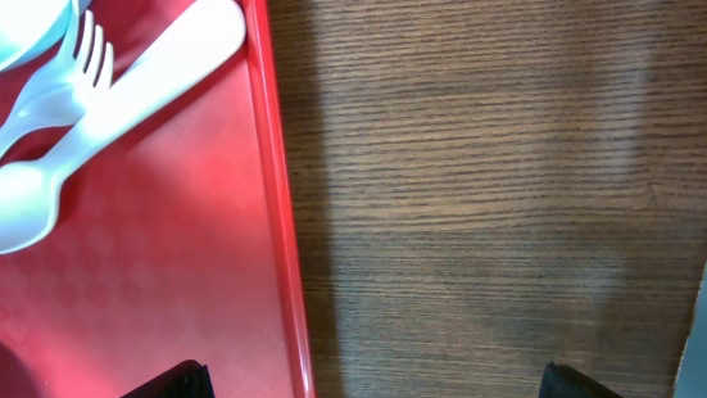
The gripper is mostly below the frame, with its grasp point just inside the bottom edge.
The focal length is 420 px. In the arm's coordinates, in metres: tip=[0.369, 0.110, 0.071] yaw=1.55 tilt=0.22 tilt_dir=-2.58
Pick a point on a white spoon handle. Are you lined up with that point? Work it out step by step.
White spoon handle: at (202, 39)
Going straight down, the gripper lands at: (400, 267)
Gap right in the picture ≈ -0.073 m
Gap up in the picture ≈ 0.087 m
Picture right, in the arm's axes = (cos(yaw), sin(yaw)) = (cos(1.55), sin(1.55)) = (0.021, 1.000)
Picture up, in the arm's axes = (-sin(yaw), cos(yaw)) = (-1.000, 0.021)
Move = gap right × picture right + gap up × picture up = -0.073 × (0.021, 1.000) + 0.087 × (-1.000, 0.021) = (-0.089, -0.071) m
Target = tip + move = (0.369, 0.110) + (-0.089, -0.071) = (0.280, 0.039) m
Distance to move = √((-0.089)² + (-0.071)²) = 0.114 m
Lined up (within 0.02 m)? 0.114 ≥ 0.02, so no
